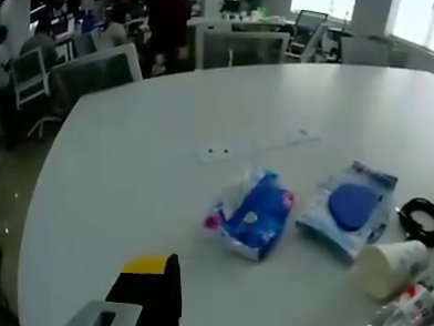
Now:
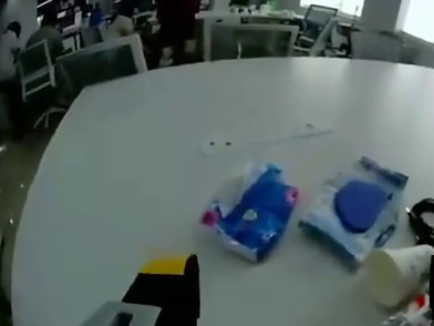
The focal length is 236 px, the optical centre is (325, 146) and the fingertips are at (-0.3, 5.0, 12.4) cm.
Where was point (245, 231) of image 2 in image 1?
[246, 232]
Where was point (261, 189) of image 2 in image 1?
[260, 193]
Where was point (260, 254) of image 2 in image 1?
[261, 253]
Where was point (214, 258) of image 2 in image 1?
[215, 259]
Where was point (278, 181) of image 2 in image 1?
[275, 185]
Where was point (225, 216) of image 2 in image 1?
[228, 219]
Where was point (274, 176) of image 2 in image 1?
[271, 181]
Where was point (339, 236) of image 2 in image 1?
[333, 234]
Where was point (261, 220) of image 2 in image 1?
[261, 221]
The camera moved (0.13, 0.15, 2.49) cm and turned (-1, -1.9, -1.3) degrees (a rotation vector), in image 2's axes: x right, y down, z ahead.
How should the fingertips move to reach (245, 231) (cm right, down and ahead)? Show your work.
In image 1: (246, 232)
Lens distortion: too large to triangulate
Depth by eye ≈ 26.7 cm
Right of the camera ≈ -9.9 cm
Down from the camera ≈ 10.4 cm
From the fingertips = (right, down, depth) - fingertips = (-9.9, 10.4, 26.7) - (-0.3, 5.0, 12.4) = (-9.6, 5.4, 14.3) cm
Between the fingers? no
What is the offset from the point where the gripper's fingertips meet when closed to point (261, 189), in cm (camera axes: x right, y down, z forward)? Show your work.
In image 1: (260, 193)
Lens distortion: small
Corrected for the turn = (260, 193) rotated by (1, 1.9, 1.3) degrees = (268, 187)
Disparity in x = 268 - 261 = 7 px, too small to triangulate
Depth by eye ≈ 31.2 cm
Right of the camera ≈ -8.7 cm
Down from the camera ≈ 5.8 cm
From the fingertips = (right, down, depth) - fingertips = (-8.7, 5.8, 31.2) - (-0.3, 5.0, 12.4) = (-8.4, 0.8, 18.8) cm
Between the fingers? no
